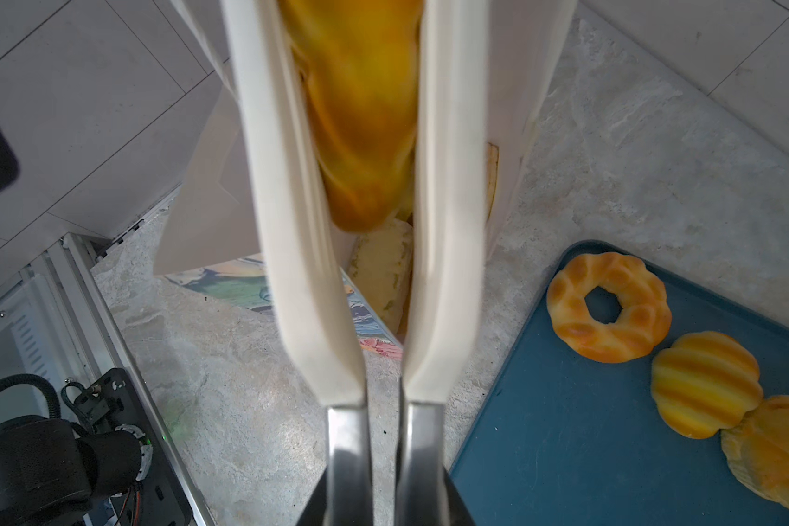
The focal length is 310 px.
Query: Fingertips: closer than 80 cm to the striped bun at x=704, y=373? (yes/no)
Result: yes
Query: Report fingertip-to-dark teal tray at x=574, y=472 range. No need to be exact.
Result: 30 cm
